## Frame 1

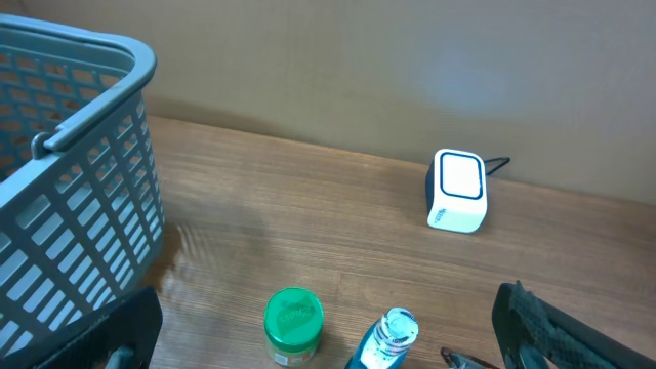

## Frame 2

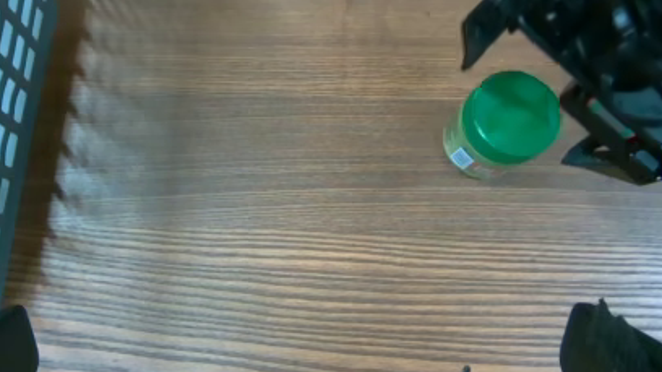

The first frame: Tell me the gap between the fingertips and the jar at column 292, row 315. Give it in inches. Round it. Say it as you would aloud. Twelve inches.
